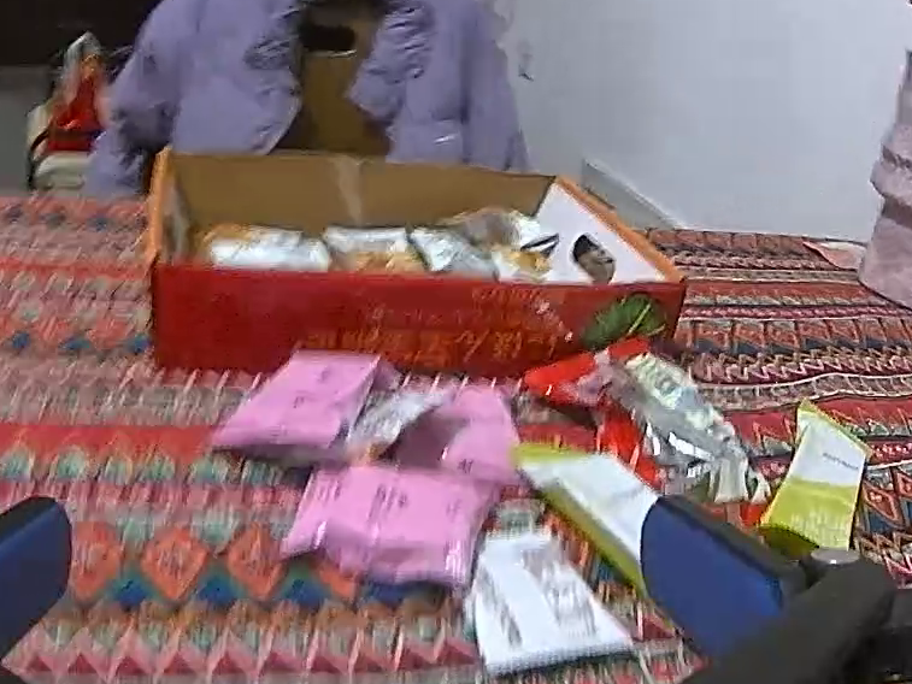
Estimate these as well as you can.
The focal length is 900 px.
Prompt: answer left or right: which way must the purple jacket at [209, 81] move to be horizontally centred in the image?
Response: right

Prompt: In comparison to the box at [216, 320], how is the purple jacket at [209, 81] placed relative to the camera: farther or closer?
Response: farther

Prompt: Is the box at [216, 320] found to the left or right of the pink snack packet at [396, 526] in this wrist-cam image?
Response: left

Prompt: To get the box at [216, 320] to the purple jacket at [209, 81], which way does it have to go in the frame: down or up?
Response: up

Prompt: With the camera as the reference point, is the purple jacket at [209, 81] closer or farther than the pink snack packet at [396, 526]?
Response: farther

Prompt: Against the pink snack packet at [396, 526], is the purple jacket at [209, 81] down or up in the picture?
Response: up

